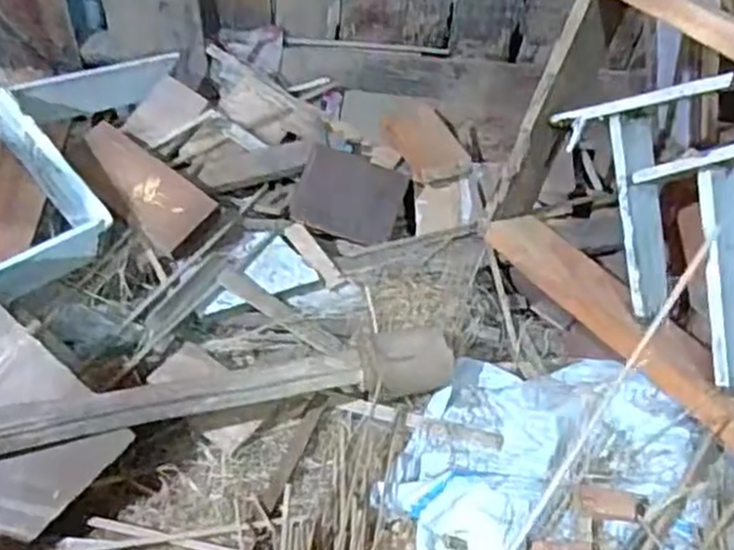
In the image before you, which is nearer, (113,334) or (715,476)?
(715,476)

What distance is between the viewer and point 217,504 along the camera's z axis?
0.889 metres

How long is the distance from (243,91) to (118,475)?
0.696 meters

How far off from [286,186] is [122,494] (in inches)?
21.92

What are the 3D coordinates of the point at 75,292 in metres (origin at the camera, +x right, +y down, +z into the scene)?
(-0.401, 0.023, 1.074)

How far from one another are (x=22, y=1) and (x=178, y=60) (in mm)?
269

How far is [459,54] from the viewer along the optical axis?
1445mm

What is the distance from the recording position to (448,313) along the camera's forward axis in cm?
106.6

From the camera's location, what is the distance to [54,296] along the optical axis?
41.56 inches

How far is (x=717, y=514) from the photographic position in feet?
2.845

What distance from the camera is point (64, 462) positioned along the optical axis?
2.808 feet

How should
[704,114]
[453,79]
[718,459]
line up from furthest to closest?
1. [453,79]
2. [704,114]
3. [718,459]

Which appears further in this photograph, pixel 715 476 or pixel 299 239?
pixel 299 239

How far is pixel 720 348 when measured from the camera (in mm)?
921

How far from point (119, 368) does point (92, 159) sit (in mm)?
345

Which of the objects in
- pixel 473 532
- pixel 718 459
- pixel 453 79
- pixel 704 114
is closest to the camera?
pixel 473 532

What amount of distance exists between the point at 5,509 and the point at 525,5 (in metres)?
1.131

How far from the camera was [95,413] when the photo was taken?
34.31 inches

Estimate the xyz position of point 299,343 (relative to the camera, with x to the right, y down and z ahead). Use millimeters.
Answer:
(-94, 96, 1086)

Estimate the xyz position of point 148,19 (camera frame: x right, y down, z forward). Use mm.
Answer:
(-363, -424, 1291)

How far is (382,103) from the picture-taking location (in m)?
1.350

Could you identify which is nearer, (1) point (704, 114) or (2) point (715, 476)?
(2) point (715, 476)

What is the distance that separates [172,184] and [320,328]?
0.304 m
